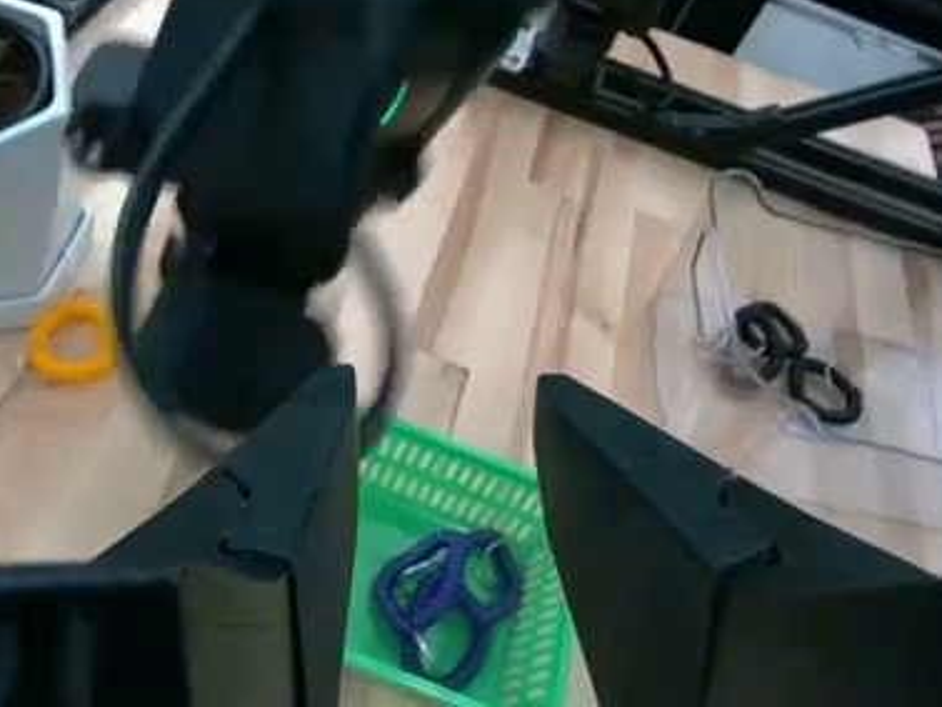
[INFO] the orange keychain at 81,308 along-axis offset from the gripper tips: 12.8 inches
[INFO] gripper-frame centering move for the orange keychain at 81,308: 7.2 inches left and 4.9 inches down
